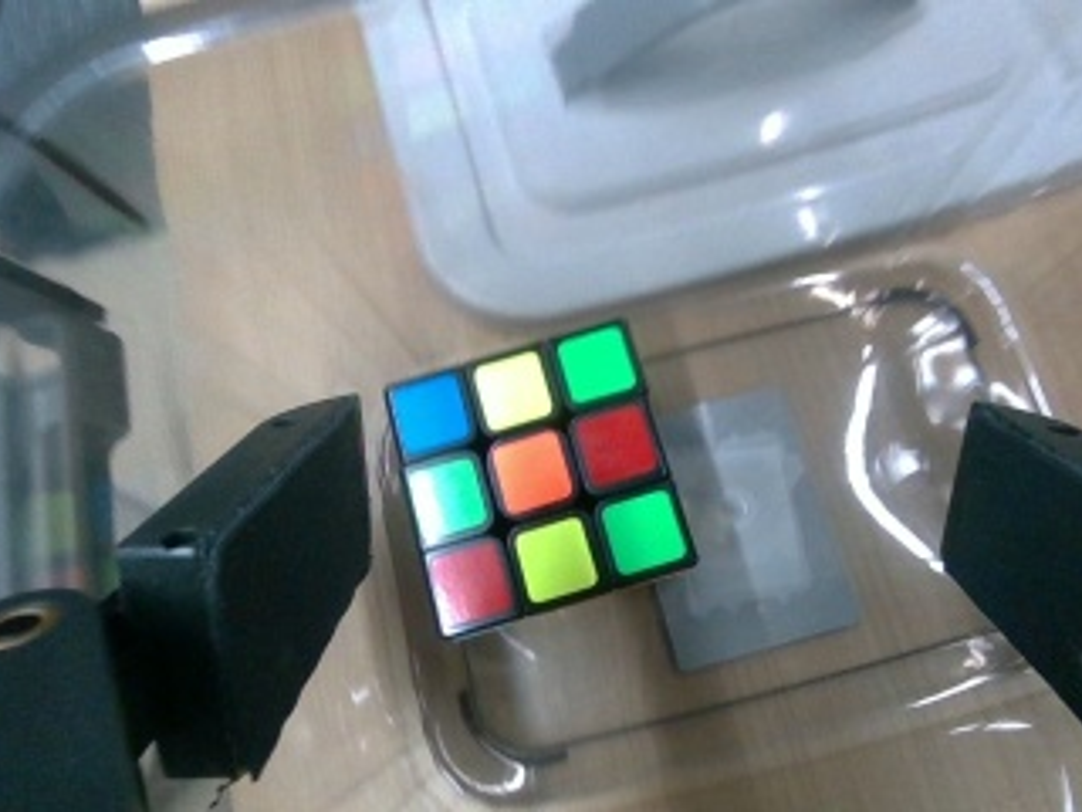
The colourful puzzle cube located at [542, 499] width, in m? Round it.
Approximately 0.05m

